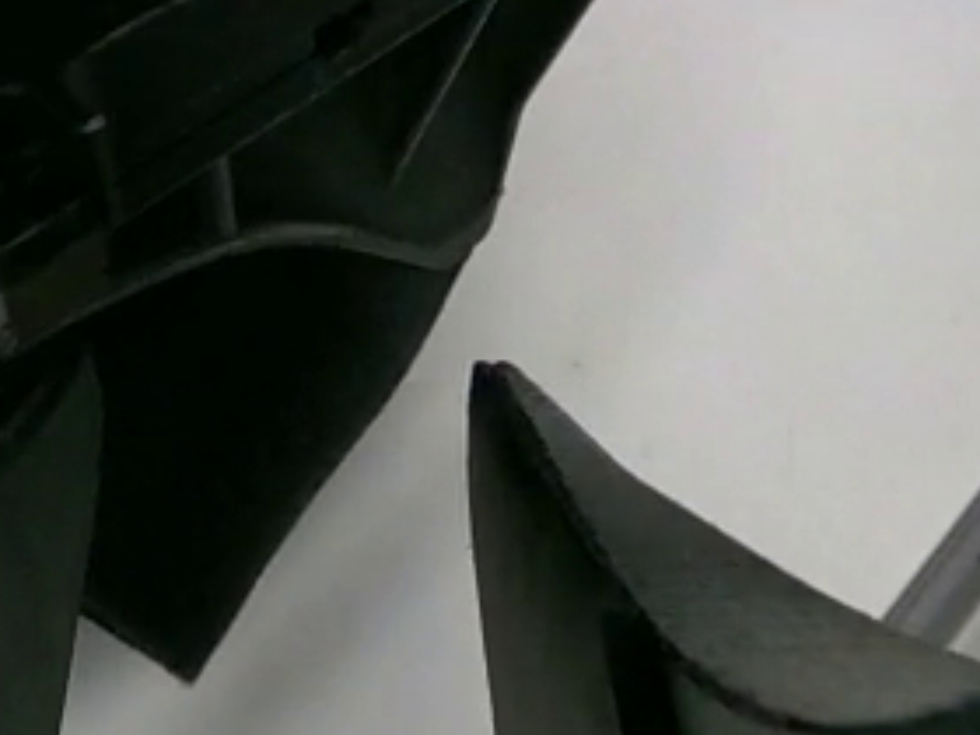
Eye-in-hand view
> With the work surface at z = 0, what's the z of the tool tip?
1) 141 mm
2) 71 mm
2)
